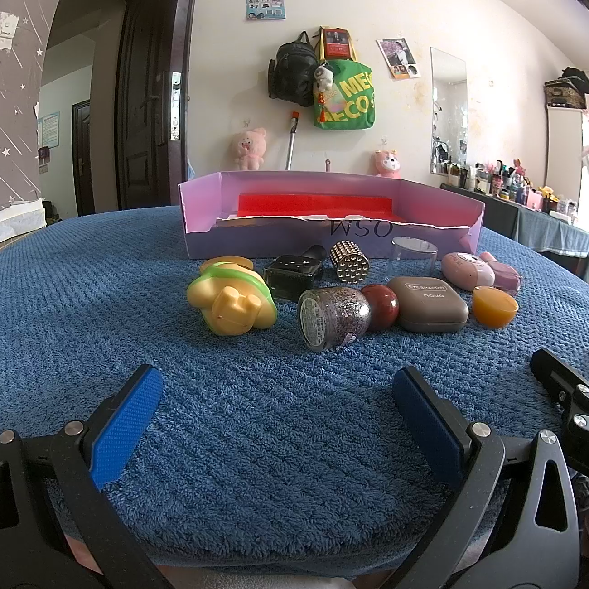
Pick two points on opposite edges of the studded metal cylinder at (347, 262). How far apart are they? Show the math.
Actual span: about 2.5 cm
Opposite edges: (334, 268), (365, 255)
Span in pixels = sqrt((365 - 334)^2 + (268 - 255)^2) = 34 px
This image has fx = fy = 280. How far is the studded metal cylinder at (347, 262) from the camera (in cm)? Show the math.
Distance = focal length * actual span / span in pixels = 280 * 2.5 / 34 = 20.6 cm
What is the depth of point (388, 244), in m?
0.25
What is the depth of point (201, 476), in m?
0.07
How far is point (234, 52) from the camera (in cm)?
109.3
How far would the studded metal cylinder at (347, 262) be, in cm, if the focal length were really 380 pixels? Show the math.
Distance = focal length * actual span / span in pixels = 380 * 2.5 / 34 = 27.9 cm
